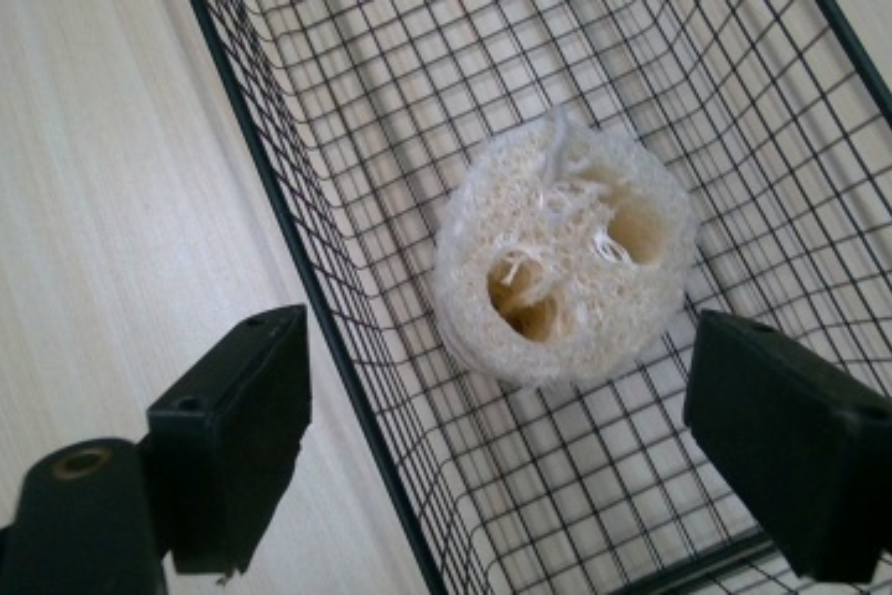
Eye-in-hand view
### Planning a pinch grasp on the loofah located at [566, 266]: how wide is it?
A. 3.9 centimetres
B. 6.0 centimetres
B

### Work out how far the loofah located at [566, 266] is from the camera's viewpoint.
A. 12.6 centimetres
B. 20.2 centimetres
A

